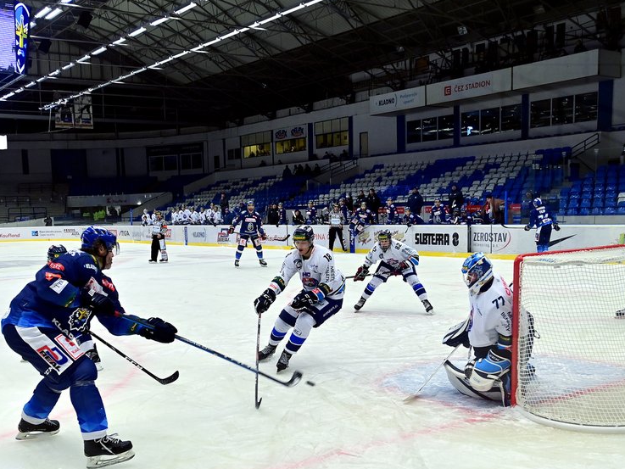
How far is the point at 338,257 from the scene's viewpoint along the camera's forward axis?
16163 millimetres

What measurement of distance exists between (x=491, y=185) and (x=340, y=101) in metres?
13.5

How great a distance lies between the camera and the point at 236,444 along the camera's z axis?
3.54 m

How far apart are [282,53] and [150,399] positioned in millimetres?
25461

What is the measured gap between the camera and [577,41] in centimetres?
1984

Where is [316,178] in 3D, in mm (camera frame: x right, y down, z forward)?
(259, -3093, 30548)

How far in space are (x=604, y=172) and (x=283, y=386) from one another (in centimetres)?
1642

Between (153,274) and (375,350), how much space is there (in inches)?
342

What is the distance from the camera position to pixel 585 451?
3193mm

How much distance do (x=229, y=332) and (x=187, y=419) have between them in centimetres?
275

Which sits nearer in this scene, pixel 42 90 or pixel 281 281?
pixel 281 281

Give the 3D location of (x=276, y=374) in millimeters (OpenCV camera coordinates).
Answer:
(-313, 1250, 4989)

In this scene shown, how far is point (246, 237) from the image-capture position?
14.4 m

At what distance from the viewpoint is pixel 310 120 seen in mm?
33132

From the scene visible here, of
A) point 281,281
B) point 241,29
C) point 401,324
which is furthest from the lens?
point 241,29

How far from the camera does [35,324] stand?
3335 mm

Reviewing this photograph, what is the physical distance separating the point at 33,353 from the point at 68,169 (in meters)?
43.9

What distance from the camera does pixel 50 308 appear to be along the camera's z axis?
341 cm

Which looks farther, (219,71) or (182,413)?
(219,71)

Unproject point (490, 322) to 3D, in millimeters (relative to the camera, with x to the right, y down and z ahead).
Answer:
(1286, 636, 3924)

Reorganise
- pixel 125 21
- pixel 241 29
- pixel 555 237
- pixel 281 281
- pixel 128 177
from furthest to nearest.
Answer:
pixel 128 177
pixel 125 21
pixel 241 29
pixel 555 237
pixel 281 281

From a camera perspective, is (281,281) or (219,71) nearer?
(281,281)

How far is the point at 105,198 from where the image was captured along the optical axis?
3958 cm
